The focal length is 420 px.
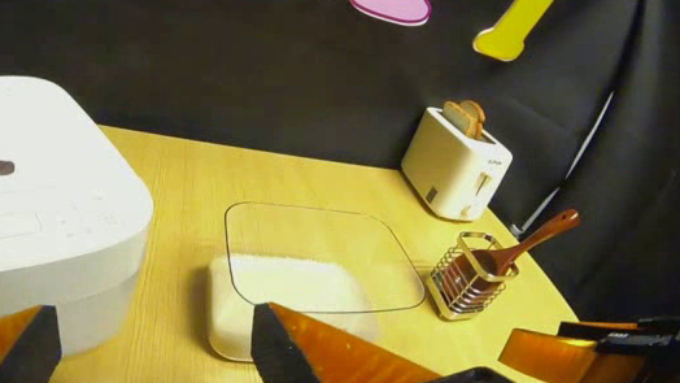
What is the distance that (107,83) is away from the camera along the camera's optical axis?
1.806 ft

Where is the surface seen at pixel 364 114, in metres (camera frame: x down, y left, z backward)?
(-0.155, -0.049, -0.767)

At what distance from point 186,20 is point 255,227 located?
343 mm

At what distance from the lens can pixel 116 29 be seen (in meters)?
0.48

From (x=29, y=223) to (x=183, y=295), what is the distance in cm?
26.5

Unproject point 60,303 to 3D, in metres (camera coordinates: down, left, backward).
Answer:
(0.089, 0.166, -0.213)

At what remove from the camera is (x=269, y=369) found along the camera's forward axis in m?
0.14

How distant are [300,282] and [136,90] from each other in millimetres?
420

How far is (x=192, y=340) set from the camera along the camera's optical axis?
0.39 meters

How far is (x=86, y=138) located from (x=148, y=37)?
12.55 inches

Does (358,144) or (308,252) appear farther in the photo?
(358,144)

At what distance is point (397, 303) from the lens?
0.48 m

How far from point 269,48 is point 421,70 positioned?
29.1 centimetres

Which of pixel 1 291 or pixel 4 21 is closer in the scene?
pixel 1 291

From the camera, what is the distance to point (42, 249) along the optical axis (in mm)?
182

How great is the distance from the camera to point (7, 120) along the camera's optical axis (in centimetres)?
24.7

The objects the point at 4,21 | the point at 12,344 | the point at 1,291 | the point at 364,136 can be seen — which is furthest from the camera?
the point at 364,136

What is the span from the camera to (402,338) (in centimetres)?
51.6

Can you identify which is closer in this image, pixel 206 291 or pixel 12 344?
pixel 12 344

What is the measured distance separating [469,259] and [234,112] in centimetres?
45.9

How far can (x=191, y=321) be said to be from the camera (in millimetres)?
405

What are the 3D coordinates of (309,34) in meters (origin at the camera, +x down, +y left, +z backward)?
(-0.267, 0.034, -0.598)

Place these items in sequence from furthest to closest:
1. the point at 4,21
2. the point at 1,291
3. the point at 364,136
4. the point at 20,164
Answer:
the point at 364,136 → the point at 4,21 → the point at 20,164 → the point at 1,291
